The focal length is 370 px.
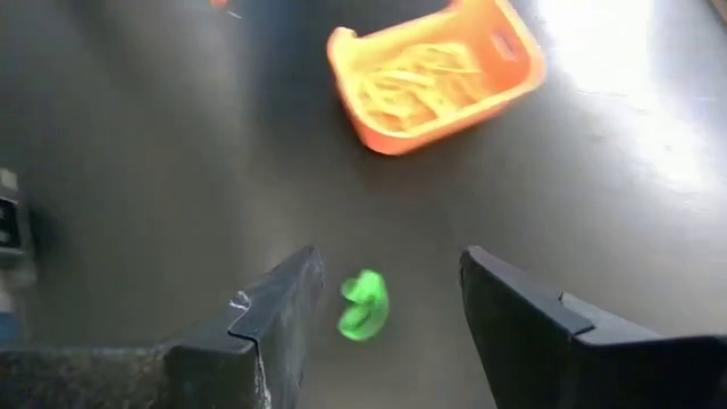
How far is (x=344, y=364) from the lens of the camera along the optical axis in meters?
0.282

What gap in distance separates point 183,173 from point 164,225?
4.6 centimetres

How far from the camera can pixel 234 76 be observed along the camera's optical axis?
13.22 inches

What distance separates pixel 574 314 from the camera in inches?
2.57

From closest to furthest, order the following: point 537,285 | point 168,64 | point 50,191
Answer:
point 537,285 < point 50,191 < point 168,64

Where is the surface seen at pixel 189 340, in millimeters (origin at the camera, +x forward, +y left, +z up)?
(58, 27, -21)

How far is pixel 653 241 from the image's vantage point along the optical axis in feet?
1.088

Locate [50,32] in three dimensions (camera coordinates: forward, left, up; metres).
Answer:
(0.331, 0.280, 0.156)

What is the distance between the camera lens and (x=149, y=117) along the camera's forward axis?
0.319 meters

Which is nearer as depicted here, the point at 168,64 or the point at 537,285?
the point at 537,285

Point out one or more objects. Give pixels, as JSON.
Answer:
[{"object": "crumpled green rubber band", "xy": [364, 306]}]

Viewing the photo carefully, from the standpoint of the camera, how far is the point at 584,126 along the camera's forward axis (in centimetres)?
35.7

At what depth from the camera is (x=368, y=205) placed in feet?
1.037

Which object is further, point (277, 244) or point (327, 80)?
point (327, 80)

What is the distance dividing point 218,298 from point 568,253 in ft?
0.971

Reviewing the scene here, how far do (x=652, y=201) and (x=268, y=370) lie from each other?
1.325 ft

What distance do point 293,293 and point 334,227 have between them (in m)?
0.233

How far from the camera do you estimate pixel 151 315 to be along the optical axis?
0.278 metres
